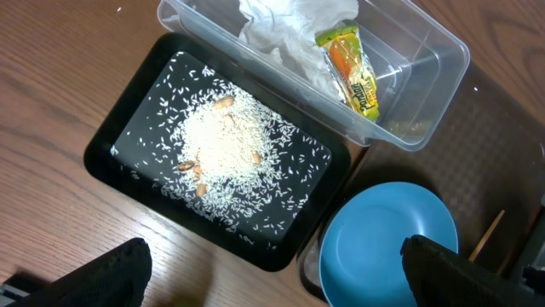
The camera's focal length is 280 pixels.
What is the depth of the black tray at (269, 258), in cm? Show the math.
Physical span ≈ 29.6 cm
Edge pixels: (122, 93), (322, 216)
Span in the image = sqrt((322 - 122)^2 + (216 - 93)^2) = 235 px
Distance = focal length * physical span / span in the image = 280 * 29.6 / 235 = 35.3 cm
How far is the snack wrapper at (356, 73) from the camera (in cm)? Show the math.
Physical span ≈ 4.9 cm
Edge pixels: (335, 81), (371, 68)
Span in the image = sqrt((371 - 335)^2 + (81 - 68)^2) = 38 px
Distance = focal length * physical span / span in the image = 280 * 4.9 / 38 = 36.1 cm
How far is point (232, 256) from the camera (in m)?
0.374
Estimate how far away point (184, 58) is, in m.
0.341
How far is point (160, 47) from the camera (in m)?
0.331
